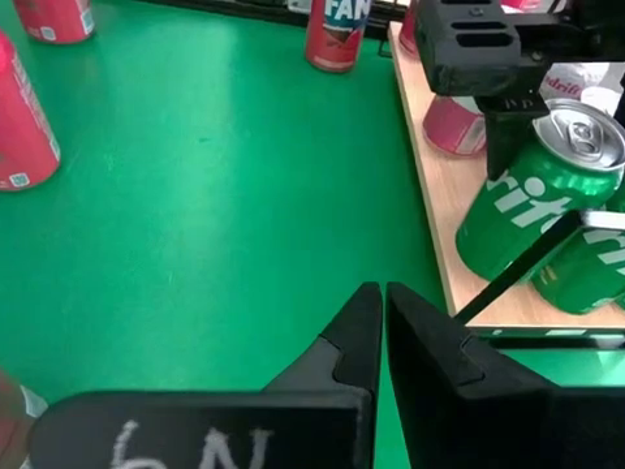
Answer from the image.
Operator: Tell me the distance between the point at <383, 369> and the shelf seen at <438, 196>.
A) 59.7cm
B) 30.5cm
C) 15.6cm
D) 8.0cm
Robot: C)
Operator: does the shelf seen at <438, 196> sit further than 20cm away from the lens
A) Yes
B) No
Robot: A)
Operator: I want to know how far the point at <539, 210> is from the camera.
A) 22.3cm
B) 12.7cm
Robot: A)
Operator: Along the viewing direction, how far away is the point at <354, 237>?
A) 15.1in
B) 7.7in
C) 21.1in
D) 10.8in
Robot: A)
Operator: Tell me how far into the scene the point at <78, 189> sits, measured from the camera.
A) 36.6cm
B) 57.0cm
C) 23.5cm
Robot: A)
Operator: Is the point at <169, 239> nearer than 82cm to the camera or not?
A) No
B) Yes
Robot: B)
